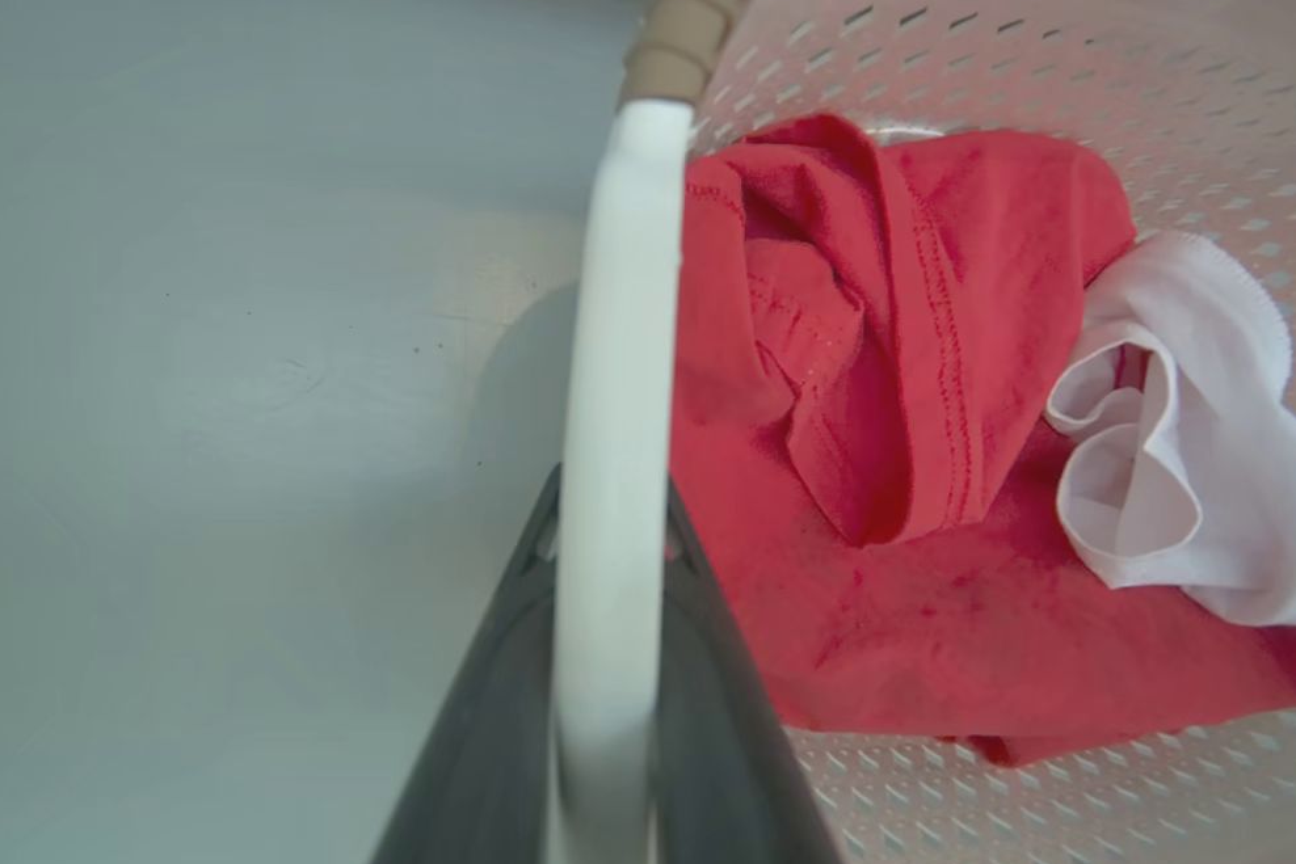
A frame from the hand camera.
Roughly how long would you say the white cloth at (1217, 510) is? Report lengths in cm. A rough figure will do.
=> Roughly 11 centimetres
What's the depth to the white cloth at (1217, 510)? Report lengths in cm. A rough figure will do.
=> Roughly 17 centimetres
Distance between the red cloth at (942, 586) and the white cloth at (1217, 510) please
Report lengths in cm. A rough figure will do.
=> Roughly 8 centimetres
